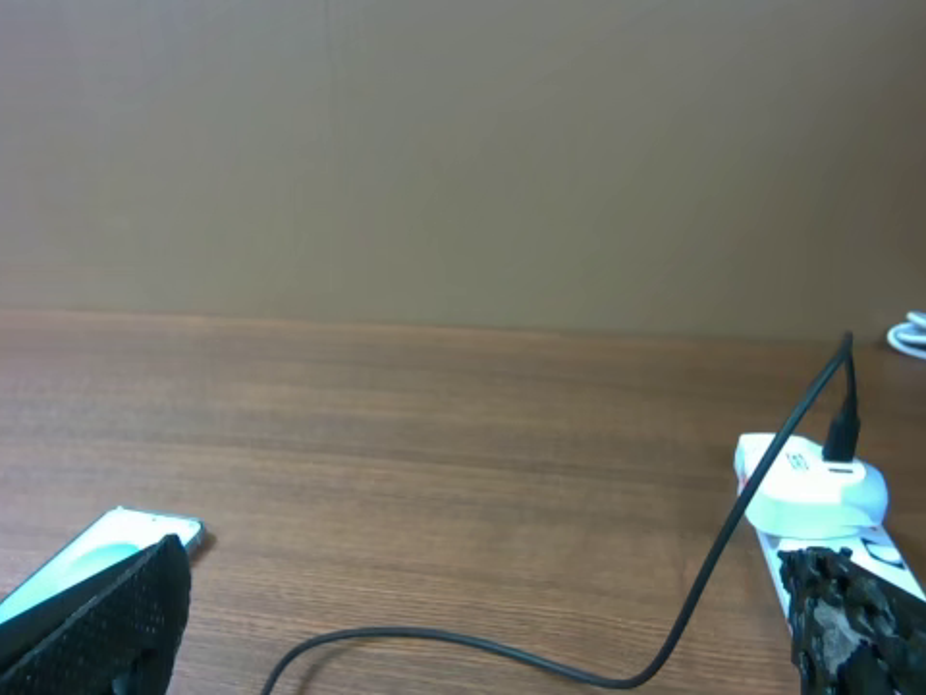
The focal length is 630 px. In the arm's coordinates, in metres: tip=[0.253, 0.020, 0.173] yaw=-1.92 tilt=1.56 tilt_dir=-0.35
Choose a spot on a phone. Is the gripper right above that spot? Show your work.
Phone: at (126, 529)
Spot straight below the gripper: below the picture
Gap right in the picture ≈ -0.213 m
Gap up in the picture ≈ 0.208 m
Picture right, in the arm's axes = (cos(yaw), sin(yaw)) = (cos(-1.92), sin(-1.92)) = (-0.342, -0.940)
Picture up, in the arm's axes = (-sin(yaw), cos(yaw)) = (0.940, -0.342)
Move = gap right × picture right + gap up × picture up = -0.213 × (-0.342, -0.940) + 0.208 × (0.940, -0.342) = (0.268, 0.129) m
Goal = tip + move = (0.253, 0.020) + (0.268, 0.129) = (0.521, 0.149) m
Length of the move = √(0.268² + 0.129²) = 0.297 m
Lined up (within 0.02 m)? 0.297 ≥ 0.02, so no
